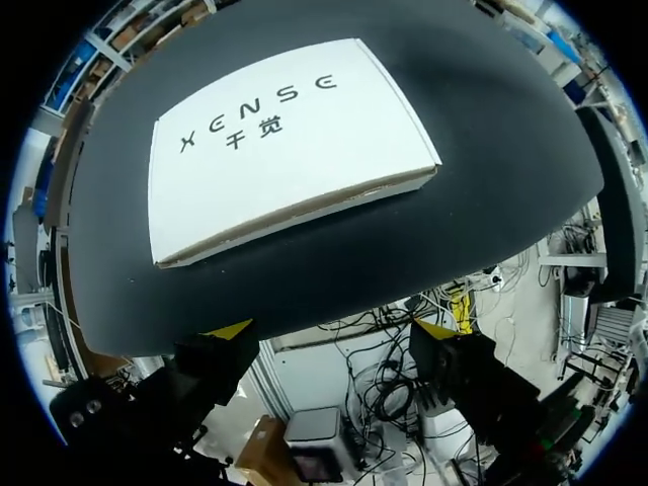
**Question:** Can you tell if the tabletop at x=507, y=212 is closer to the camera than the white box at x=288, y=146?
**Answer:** No

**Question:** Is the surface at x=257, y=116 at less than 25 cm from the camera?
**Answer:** Yes

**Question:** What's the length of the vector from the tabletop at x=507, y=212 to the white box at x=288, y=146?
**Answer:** Around 187 mm

